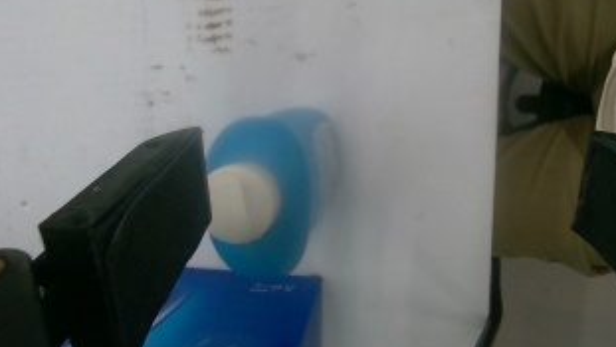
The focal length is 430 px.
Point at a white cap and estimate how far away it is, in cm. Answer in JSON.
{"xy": [244, 199], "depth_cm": 17.0}
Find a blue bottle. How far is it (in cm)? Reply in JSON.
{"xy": [270, 161], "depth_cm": 18.6}
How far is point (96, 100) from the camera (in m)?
0.374
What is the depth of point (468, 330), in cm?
36.0
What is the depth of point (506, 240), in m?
0.506
